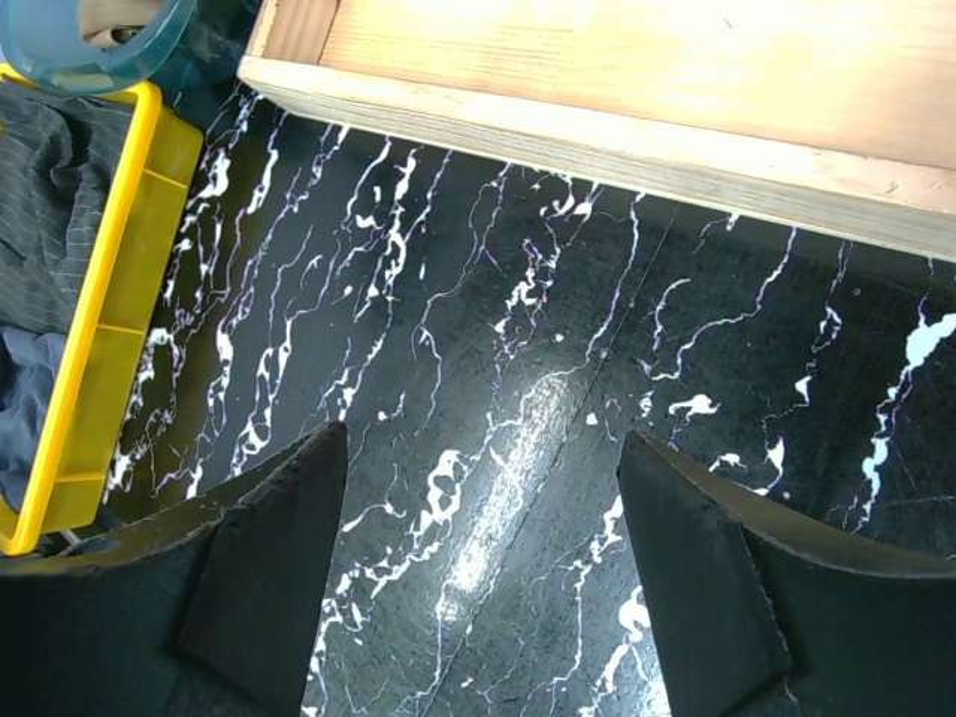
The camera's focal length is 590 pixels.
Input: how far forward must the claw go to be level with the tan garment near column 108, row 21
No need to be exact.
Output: Roughly 35 cm
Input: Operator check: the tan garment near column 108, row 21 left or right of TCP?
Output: Left
